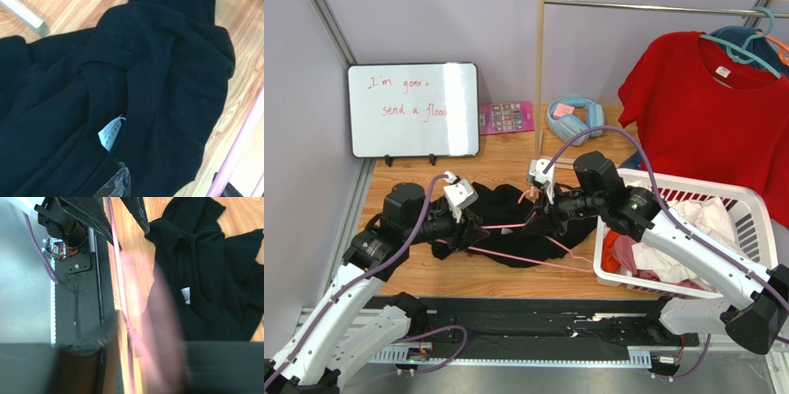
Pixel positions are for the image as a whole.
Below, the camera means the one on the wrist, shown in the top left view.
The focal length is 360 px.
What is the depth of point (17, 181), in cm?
28.8
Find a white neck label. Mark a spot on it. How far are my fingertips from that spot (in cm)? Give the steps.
Where the fingertips would meet: pixel (170, 179), depth ≈ 14.9 cm
White neck label: pixel (110, 133), depth ≈ 31.2 cm
Ahead = object depth - fingertip depth = 31.2 - 14.9 = 16.3 cm
Right of the fingertips ≈ -5.3 cm
Down from the fingertips ≈ -1.9 cm
Straight-line distance = √(ahead² + right² + down²) = √(16.3² + (-5.3)² + (-1.9)²) = 17.2 cm
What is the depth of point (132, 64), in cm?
33.1
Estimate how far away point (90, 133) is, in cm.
31.3
